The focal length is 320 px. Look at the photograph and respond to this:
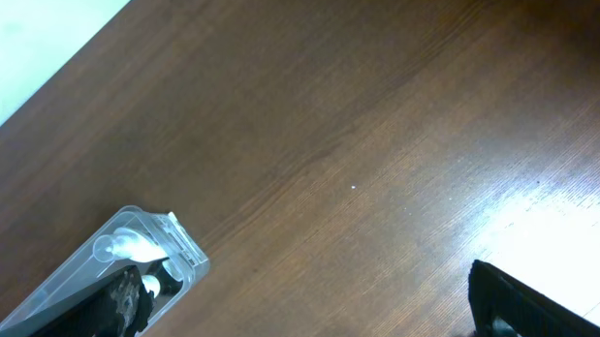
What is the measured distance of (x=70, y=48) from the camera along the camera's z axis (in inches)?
20.24

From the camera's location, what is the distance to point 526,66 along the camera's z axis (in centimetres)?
44.6

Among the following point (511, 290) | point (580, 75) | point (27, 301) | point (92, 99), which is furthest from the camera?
point (92, 99)

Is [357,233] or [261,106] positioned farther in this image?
[261,106]

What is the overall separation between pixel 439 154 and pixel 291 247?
25.0 cm

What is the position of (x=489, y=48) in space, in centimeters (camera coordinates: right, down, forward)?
(27.3, -17.2, 45.4)

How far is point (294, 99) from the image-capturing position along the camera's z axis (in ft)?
1.567

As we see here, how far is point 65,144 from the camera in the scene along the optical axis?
1.684ft

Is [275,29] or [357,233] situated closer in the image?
[357,233]

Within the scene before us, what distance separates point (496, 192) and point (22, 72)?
2.422 feet

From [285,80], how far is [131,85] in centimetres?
25.7

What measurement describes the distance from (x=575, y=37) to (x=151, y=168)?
2.122 ft

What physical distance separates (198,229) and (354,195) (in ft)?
0.787

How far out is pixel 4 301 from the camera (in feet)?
1.639

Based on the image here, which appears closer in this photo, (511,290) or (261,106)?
(511,290)

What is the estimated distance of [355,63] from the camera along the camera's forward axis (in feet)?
1.551

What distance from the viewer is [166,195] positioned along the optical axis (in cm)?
48.6

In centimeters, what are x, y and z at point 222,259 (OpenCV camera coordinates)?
(-11.6, 13.5, 46.7)

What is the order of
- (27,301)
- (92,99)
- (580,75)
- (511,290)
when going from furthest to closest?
(92,99) > (580,75) > (27,301) > (511,290)

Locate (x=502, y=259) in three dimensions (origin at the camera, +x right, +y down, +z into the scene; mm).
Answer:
(274, 122, 427)

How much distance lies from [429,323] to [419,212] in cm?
15.1

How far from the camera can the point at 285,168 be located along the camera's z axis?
469mm

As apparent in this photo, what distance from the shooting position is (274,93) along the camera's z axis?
1.580 feet
